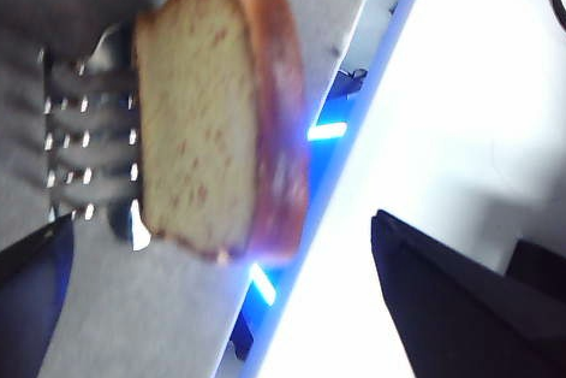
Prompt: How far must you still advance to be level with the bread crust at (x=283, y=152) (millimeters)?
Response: 46 mm

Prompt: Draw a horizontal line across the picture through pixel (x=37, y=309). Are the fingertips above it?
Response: Yes

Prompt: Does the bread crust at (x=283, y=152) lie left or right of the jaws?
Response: Right

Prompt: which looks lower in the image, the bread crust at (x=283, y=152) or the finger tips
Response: The finger tips

